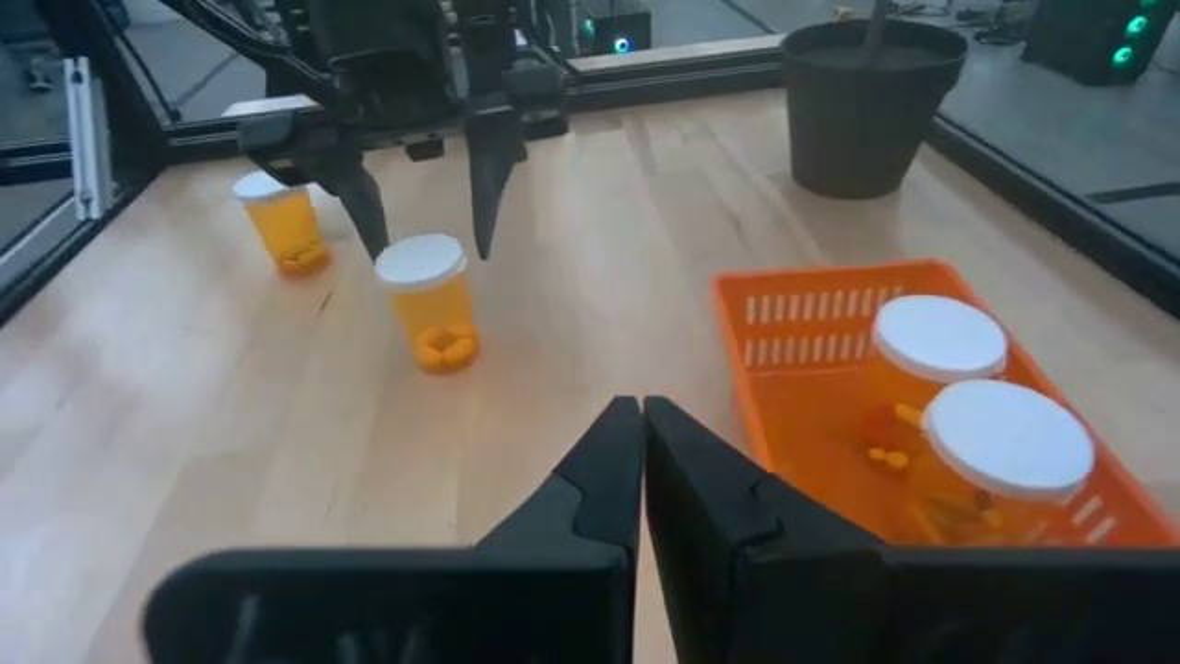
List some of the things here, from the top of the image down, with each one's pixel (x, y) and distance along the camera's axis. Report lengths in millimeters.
- black plant pot: [856, 128], 402 mm
- orange bottle white lid: [935, 338], 231 mm
- orange plastic basket: [797, 340], 302 mm
- orange bottle white lid: [1007, 439], 191 mm

